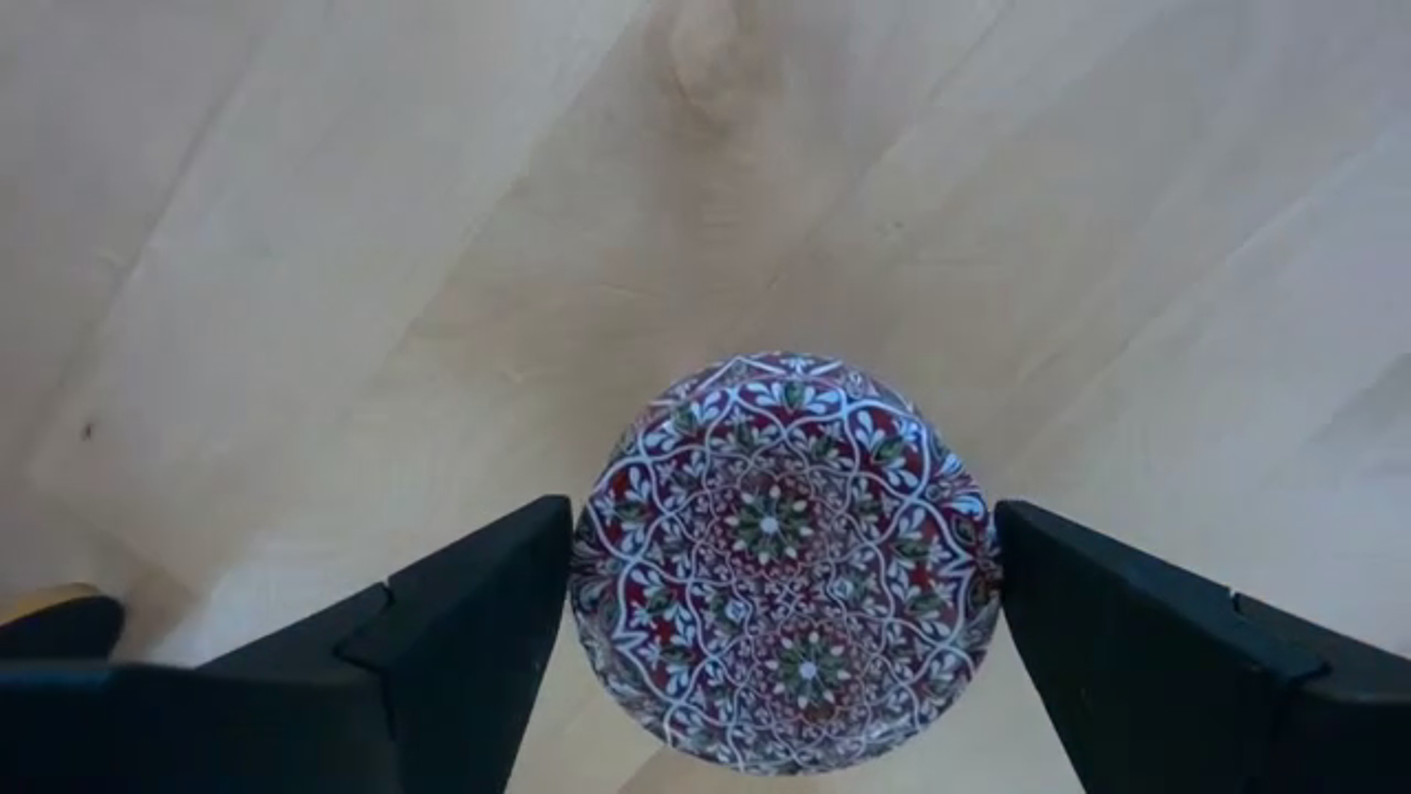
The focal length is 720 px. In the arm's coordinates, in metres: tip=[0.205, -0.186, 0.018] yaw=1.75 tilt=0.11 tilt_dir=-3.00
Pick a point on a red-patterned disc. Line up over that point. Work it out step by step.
Red-patterned disc: at (785, 561)
Going straight down, the gripper lands at: (778, 528)
Offset right in the image ≈ 0.000 m
Offset up in the image ≈ 0.000 m
Image right, in the arm's axes = (cos(yaw), sin(yaw)) = (cos(1.75), sin(1.75)) = (-0.178, 0.984)
Image up, in the arm's axes = (-sin(yaw), cos(yaw)) = (-0.984, -0.178)
Move = offset right · image right + offset up · image up = 0.000 · (-0.178, 0.984) + 0.000 · (-0.984, -0.178) = (0.000, 0.000) m
New position = tip + move = (0.205, -0.186) + (0.000, 0.000) = (0.205, -0.186) m
Distance to move = √(0.000² + 0.000²) = 0.000 m
Already lined up (within 0.02 m)? 0.000 < 0.02, so yes
